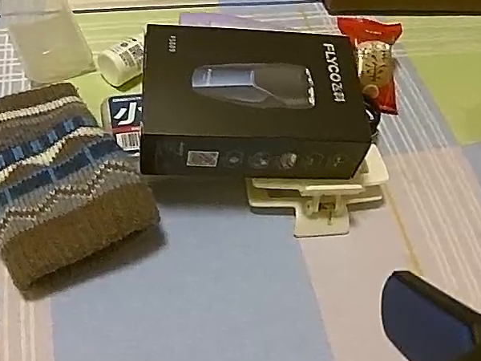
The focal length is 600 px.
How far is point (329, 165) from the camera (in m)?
0.34
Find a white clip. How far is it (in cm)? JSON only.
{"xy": [315, 196], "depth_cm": 34.3}
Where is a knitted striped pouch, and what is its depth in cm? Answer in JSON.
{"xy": [54, 174], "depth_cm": 33.4}
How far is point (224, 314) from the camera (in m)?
0.32
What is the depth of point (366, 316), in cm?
32.3
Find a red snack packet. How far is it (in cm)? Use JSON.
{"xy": [378, 58], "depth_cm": 42.6}
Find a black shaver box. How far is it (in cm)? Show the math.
Pixel: (254, 111)
Edge pixels: (141, 99), (367, 107)
Apparent size = sqrt((367 - 141)**2 + (107 - 99)**2) = 226 px
Physical size ~ 12.7 cm
Distance = focal length * physical size / apparent size = 600 * 12.7 / 226 = 33.7 cm
